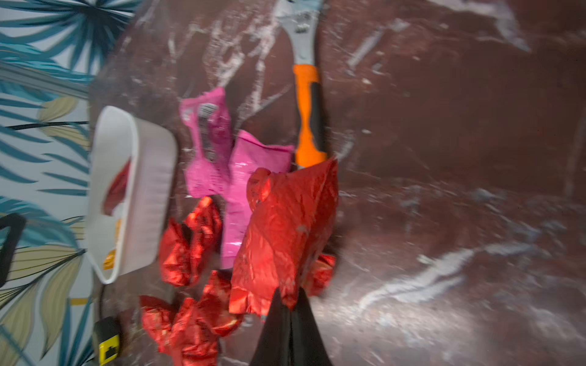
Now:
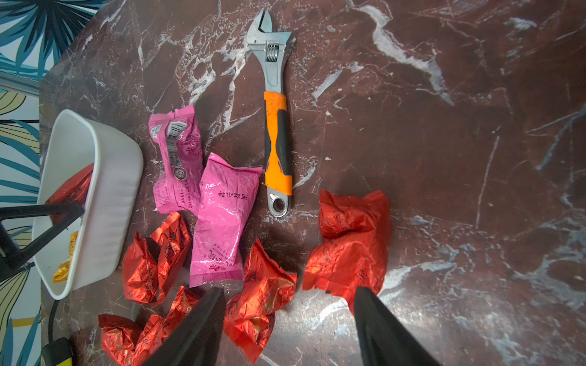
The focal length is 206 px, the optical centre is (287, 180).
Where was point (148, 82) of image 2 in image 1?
[179, 73]
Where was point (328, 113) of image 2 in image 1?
[366, 81]
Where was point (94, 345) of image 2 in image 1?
[136, 325]
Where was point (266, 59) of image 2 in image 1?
[296, 30]
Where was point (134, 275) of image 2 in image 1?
[170, 258]
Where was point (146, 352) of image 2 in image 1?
[182, 333]
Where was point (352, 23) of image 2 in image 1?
out of view
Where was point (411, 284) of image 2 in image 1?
[474, 270]
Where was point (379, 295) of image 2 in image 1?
[432, 282]
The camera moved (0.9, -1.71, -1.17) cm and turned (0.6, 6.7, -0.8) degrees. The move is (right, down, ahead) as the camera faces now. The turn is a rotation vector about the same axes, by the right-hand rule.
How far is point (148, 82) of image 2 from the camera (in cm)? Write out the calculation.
Same point in image 1: (179, 73)
Lens distortion: small, but non-square pixels can throw off triangulation
Depth ≈ 32.9 cm
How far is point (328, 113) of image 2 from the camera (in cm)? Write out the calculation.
Same point in image 1: (366, 81)
Lens distortion: small, but non-square pixels can throw off triangulation
Depth ≈ 19.4 cm
